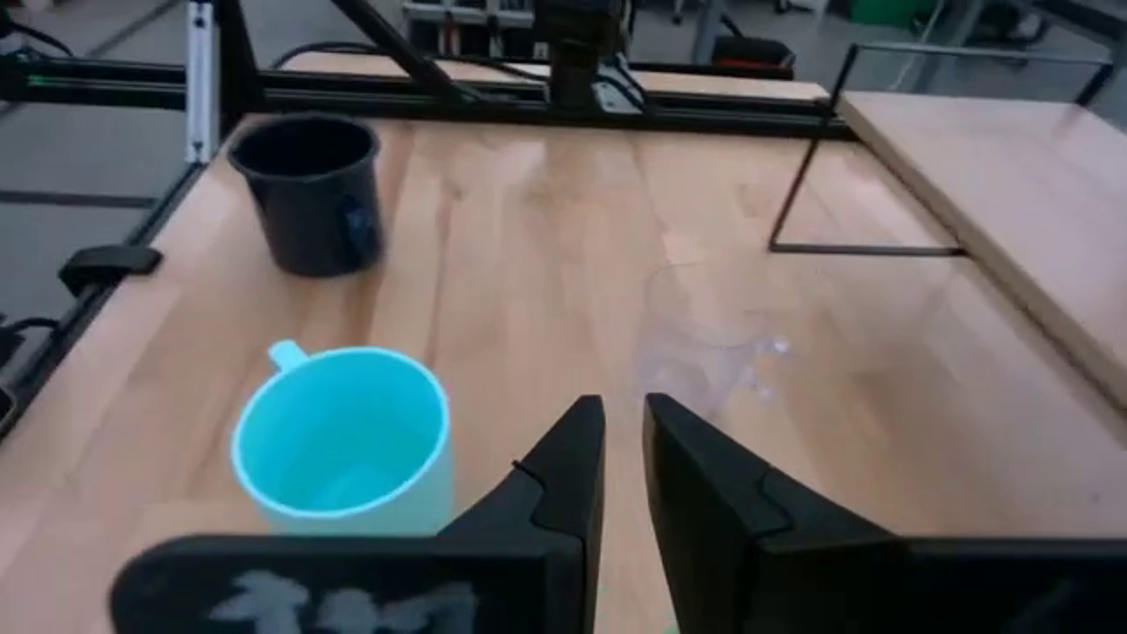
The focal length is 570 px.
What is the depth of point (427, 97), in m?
0.628
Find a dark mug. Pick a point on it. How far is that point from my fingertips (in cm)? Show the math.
Where the fingertips would meet: at (620, 416), depth ≈ 10.9 cm
Dark mug: at (303, 157), depth ≈ 43.7 cm
Forward = object depth - fingertip depth = 43.7 - 10.9 = 32.8 cm
Right of the fingertips ≈ -21.3 cm
Down from the fingertips ≈ -14.4 cm
Total distance = √(forward² + right² + down²) = √(32.8² + (-21.3)² + (-14.4)²) = 41.7 cm
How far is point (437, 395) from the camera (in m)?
0.250
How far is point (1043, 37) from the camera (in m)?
3.162
